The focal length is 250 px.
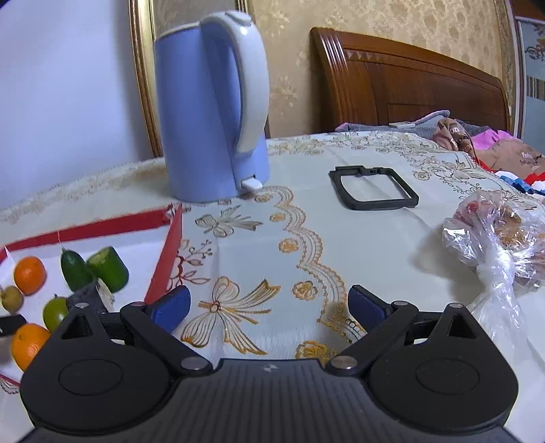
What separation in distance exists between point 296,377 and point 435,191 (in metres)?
0.33

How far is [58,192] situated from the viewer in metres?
0.48

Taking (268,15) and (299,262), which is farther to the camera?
(268,15)

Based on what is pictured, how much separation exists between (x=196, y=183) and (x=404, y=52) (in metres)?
1.16

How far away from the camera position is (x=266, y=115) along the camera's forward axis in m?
0.25

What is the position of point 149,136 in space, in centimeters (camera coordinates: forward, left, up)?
(74.0, 40.0, 30.2)

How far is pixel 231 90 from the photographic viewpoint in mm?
259

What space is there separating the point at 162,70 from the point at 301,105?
75.7 cm

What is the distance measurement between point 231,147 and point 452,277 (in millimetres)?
265

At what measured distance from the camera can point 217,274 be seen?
0.20 m

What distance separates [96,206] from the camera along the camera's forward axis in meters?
0.36

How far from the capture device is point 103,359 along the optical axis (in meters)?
0.05

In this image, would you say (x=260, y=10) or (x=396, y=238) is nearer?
(x=396, y=238)

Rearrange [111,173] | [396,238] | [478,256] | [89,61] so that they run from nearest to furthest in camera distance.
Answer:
1. [478,256]
2. [396,238]
3. [111,173]
4. [89,61]

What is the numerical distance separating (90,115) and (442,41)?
178.9cm

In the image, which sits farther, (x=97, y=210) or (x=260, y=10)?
(x=260, y=10)

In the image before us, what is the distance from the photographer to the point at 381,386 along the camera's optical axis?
0.147ft

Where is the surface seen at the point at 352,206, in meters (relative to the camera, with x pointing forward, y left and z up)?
(0.266, -0.089, 0.023)

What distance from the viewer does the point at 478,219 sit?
155 millimetres

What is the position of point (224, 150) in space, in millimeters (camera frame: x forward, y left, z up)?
(291, 53, 91)

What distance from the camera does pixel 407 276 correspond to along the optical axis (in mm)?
176

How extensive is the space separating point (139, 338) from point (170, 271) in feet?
0.42

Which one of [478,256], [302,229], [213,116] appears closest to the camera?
[478,256]
